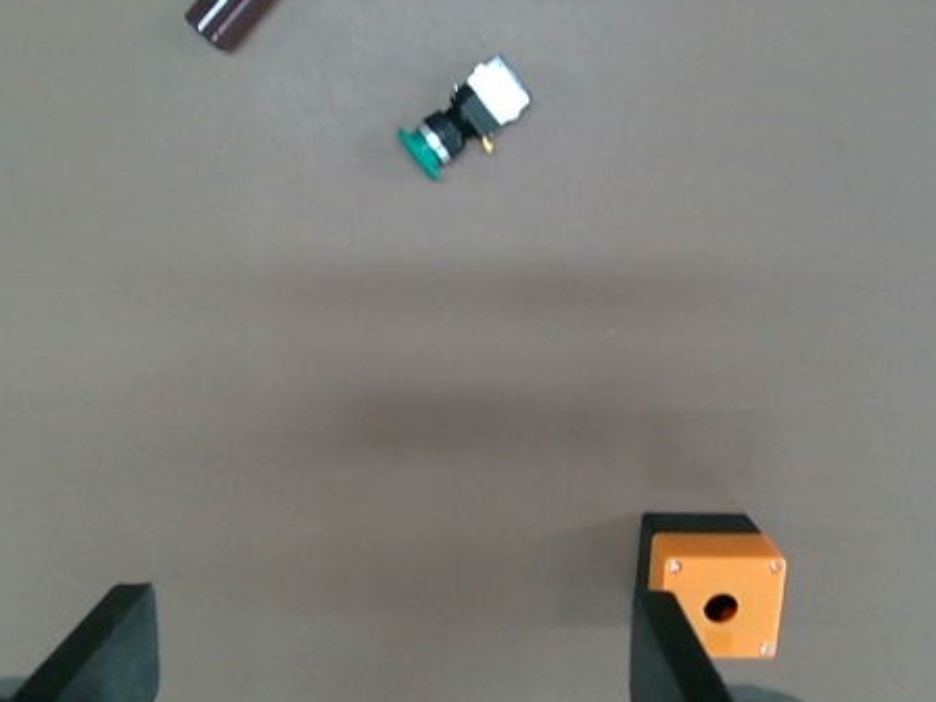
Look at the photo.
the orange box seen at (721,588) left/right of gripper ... right
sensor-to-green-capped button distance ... 485 millimetres
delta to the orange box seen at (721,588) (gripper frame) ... right 185 millimetres, down 156 millimetres, forward 333 millimetres
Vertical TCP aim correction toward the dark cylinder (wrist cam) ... up
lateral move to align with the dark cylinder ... left 114 millimetres
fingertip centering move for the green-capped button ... right 19 millimetres, up 134 millimetres
